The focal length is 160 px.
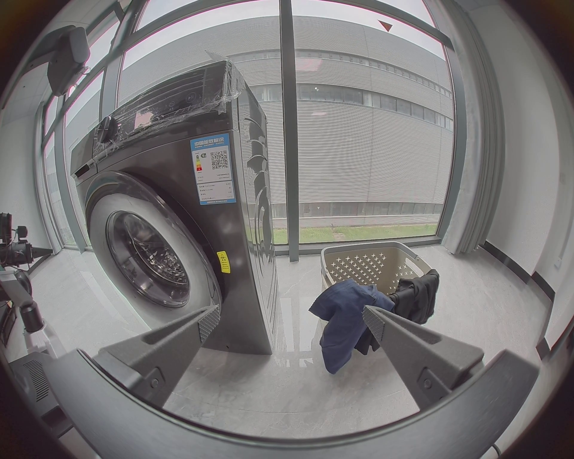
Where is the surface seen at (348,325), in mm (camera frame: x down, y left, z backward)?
(240, -153, -337)

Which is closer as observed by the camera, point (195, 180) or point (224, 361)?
point (195, 180)

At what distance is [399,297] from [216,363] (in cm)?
68.9

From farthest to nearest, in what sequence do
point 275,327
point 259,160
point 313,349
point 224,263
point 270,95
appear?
point 270,95 > point 275,327 > point 313,349 > point 259,160 > point 224,263

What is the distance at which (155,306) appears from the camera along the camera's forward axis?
36.4 cm

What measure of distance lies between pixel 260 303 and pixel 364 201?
1.03 metres

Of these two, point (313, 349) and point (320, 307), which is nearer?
point (320, 307)

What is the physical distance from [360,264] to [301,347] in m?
0.42

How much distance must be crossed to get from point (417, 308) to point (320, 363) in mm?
396

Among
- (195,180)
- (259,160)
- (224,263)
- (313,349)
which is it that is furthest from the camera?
(313,349)

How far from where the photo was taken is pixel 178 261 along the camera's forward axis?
0.28 metres

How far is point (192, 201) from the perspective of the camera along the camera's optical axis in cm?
24.3

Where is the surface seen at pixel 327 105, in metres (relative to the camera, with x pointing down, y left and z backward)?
(-0.771, -0.251, -0.794)

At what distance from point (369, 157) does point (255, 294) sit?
42.65 inches

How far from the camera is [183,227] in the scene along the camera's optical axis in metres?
0.22

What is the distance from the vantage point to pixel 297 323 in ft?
2.10

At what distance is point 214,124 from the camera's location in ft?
0.63

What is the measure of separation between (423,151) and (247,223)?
1.43 meters

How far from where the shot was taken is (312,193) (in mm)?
1040

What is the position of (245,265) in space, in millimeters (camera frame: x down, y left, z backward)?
(73, 83, -301)

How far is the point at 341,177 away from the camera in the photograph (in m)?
1.00

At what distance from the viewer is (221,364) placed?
0.46m

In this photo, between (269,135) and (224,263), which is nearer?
(224,263)
